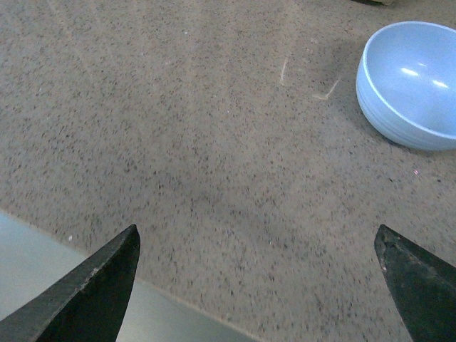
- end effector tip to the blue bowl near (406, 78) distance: 29.9 centimetres
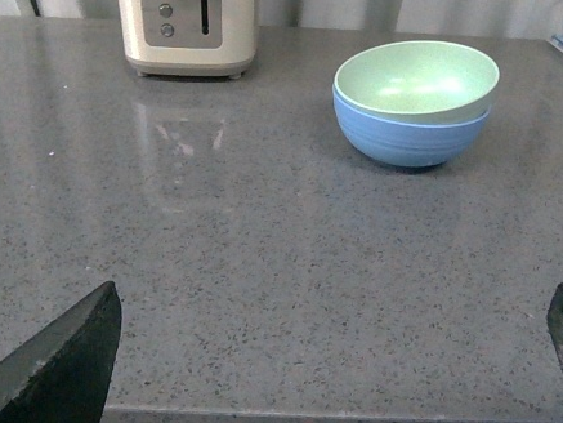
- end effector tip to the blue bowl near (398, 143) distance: 32.1 centimetres
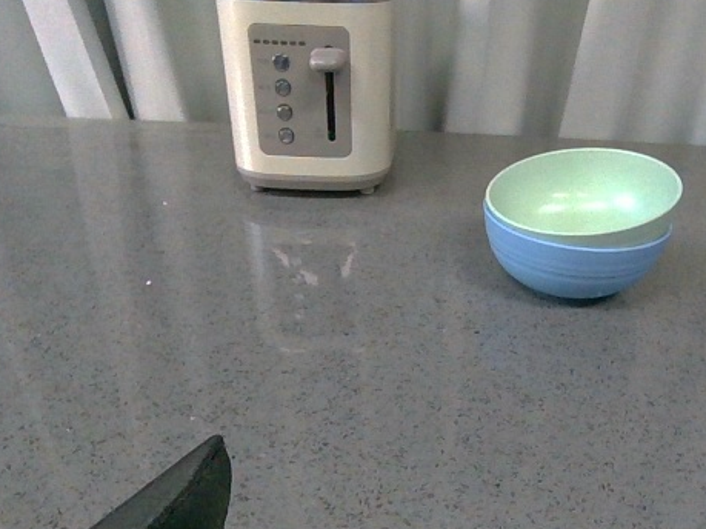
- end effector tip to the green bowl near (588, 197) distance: 42.3 centimetres
